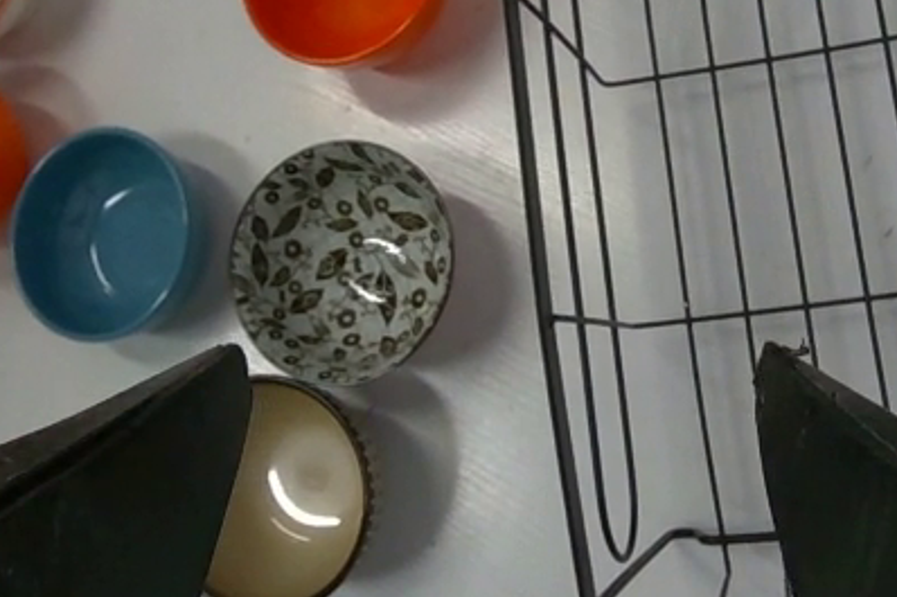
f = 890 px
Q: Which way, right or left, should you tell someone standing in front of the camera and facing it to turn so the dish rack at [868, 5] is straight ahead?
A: left
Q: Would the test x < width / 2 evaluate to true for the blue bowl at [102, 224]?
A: yes
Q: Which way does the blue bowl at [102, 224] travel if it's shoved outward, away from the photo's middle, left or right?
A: left
